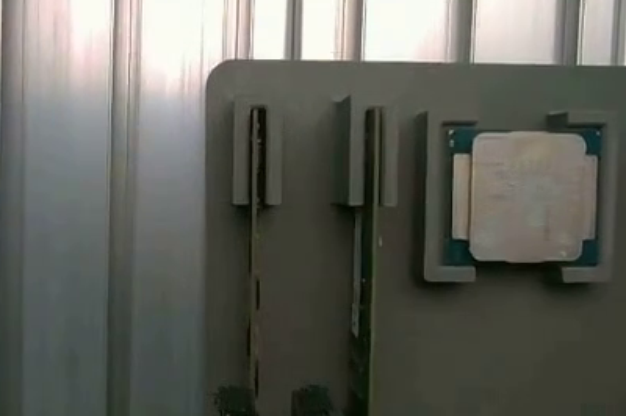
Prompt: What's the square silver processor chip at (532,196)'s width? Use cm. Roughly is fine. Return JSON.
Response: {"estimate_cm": 4}

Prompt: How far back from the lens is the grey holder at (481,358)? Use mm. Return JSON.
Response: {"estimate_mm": 218}

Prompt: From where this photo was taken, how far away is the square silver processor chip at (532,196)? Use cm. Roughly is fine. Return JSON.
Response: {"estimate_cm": 20}

